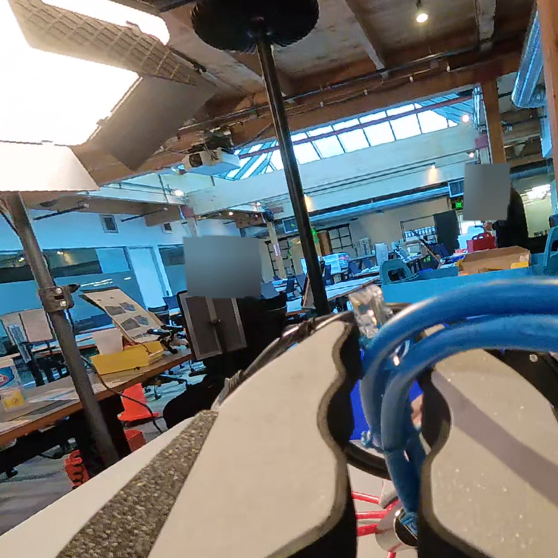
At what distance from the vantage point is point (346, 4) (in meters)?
4.598

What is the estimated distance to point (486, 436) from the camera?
7.7 centimetres

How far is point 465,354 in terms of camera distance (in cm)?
10.1

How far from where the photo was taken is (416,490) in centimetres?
12.0
